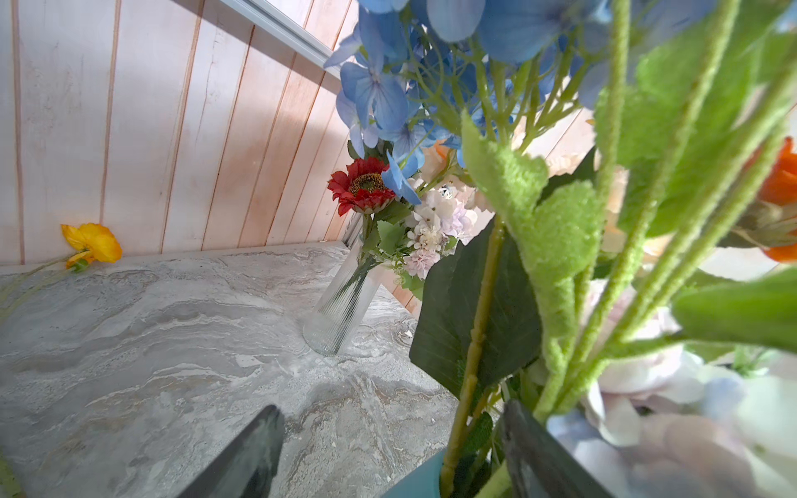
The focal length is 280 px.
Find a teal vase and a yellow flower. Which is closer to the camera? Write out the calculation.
Teal vase: at (421, 474), depth: about 18.5 cm
Yellow flower: at (95, 244), depth: about 38.1 cm
Compare the depths: 18.5 < 38.1
Closer to the camera: teal vase
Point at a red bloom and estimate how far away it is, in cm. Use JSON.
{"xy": [358, 189], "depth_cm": 34.2}
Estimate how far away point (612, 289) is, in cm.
8.0
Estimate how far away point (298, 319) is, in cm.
50.7
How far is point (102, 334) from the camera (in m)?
0.329
